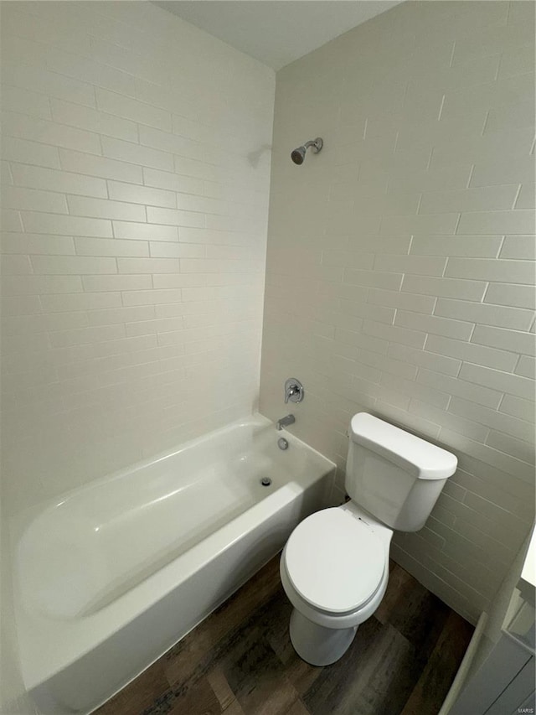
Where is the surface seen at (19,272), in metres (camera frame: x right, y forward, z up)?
(-0.91, 1.03, 0.31)

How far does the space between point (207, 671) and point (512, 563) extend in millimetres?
1209

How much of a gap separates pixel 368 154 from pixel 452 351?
863 millimetres

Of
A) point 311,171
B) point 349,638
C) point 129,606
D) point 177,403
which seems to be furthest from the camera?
point 177,403

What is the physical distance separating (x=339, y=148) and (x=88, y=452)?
183 cm

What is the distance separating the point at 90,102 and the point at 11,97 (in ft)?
0.77

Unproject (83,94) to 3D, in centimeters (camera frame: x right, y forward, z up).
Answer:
(-66, 100, 94)

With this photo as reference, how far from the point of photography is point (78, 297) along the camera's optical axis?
1.16 m

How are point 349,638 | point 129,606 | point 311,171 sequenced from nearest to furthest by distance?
point 129,606
point 349,638
point 311,171

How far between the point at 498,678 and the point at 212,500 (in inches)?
51.9

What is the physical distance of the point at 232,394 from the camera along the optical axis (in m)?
1.88

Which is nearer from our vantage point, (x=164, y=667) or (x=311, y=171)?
(x=164, y=667)

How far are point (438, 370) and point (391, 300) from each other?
0.34m

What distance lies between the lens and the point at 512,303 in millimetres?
903

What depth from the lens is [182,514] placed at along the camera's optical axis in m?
1.56

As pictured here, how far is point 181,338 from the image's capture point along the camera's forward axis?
152 centimetres

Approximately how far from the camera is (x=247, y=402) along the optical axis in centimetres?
198

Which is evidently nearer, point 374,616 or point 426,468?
point 426,468

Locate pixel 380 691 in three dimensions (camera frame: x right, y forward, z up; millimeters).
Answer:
(411, 1022, -1220)

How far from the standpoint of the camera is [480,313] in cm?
97

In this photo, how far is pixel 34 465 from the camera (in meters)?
1.23

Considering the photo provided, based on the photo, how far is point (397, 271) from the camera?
3.77ft

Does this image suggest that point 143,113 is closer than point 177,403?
Yes
